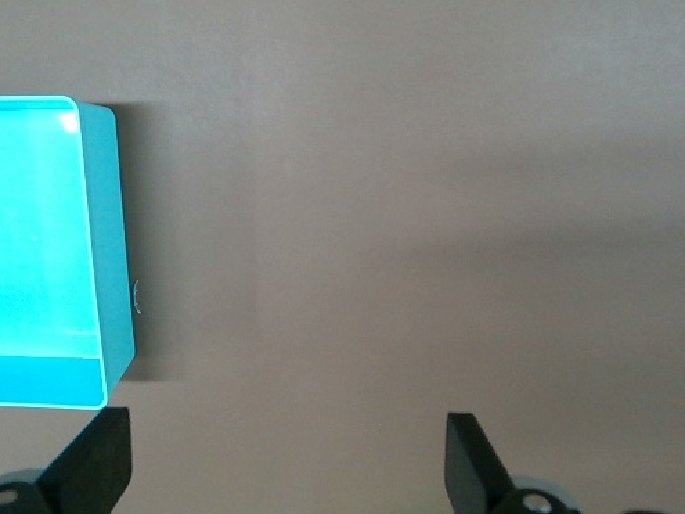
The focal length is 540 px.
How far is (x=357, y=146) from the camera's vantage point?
586 mm

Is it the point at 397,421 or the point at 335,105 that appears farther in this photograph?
the point at 397,421

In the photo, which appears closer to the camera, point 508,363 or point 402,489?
point 508,363

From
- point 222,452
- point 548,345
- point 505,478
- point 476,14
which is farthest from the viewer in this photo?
point 222,452

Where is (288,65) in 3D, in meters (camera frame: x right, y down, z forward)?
(-0.058, -0.205, 0.567)

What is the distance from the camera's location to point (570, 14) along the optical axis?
0.549 metres

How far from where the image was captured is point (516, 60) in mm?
561

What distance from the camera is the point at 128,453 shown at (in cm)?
15.2

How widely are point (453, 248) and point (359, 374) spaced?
188mm

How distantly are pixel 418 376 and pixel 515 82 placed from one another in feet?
1.147

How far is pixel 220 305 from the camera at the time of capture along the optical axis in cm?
63.4

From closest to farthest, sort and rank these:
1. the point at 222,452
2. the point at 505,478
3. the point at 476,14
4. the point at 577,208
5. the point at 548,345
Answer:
the point at 505,478 → the point at 476,14 → the point at 577,208 → the point at 548,345 → the point at 222,452

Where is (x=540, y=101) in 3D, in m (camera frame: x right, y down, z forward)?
(0.210, -0.165, 0.571)

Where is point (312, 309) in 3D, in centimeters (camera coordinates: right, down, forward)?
(-3.6, 6.2, 63.3)

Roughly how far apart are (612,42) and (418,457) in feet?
1.709

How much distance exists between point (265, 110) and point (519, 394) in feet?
1.461

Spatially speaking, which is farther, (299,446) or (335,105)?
(299,446)

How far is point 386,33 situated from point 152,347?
17.80 inches

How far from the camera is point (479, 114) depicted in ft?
1.887

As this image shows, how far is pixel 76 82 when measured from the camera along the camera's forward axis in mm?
574

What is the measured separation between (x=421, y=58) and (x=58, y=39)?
39.4 cm

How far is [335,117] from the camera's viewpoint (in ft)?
1.899

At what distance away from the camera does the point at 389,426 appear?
667 millimetres
